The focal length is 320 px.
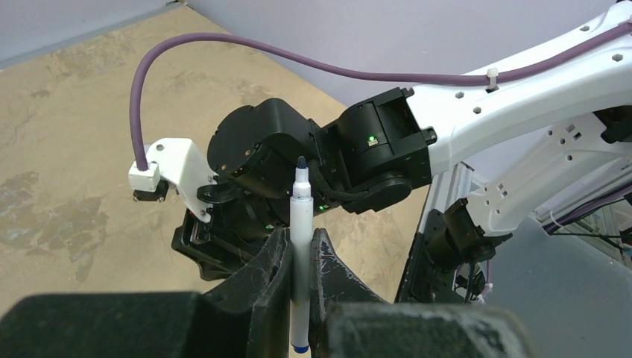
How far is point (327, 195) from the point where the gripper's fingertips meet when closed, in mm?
98

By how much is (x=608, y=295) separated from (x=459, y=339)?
3.009 feet

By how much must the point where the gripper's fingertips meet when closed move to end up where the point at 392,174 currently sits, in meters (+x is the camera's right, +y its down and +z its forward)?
(0.061, -0.030, 0.094)

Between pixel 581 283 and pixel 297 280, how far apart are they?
32.14 inches

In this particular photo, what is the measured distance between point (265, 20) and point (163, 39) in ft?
0.752

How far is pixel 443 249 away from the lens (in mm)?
526

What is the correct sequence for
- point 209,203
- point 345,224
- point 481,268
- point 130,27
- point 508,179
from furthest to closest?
point 130,27
point 481,268
point 345,224
point 508,179
point 209,203

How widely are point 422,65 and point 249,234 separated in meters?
0.539

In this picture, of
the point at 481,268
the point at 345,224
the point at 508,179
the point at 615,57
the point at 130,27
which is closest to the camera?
the point at 615,57

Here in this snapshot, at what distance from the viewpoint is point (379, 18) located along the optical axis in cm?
64.1

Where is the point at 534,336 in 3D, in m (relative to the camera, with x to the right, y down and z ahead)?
(0.370, 0.266, 0.548)

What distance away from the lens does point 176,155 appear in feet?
0.866

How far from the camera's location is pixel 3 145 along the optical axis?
0.423 meters

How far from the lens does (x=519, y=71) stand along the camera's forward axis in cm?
22.9

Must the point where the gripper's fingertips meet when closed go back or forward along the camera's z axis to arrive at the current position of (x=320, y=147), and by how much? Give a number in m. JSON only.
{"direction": "forward", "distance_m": 0.102}

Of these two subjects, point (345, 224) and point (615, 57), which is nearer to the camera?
point (615, 57)

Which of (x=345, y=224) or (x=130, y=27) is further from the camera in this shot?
(x=130, y=27)

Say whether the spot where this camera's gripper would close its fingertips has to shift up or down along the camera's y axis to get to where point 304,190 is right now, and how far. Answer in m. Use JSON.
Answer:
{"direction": "up", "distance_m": 0.021}

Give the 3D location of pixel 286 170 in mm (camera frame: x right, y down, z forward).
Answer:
(-25, -9, 236)

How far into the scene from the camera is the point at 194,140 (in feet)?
1.768

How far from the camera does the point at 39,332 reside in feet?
0.105

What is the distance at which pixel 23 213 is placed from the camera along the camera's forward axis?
0.384 metres

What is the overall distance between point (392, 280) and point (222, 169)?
387 millimetres

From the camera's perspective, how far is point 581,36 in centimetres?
22.8

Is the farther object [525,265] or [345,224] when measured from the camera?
[525,265]

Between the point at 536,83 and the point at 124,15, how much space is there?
2.496 feet

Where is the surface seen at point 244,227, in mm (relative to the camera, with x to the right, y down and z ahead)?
(-70, 41, 298)
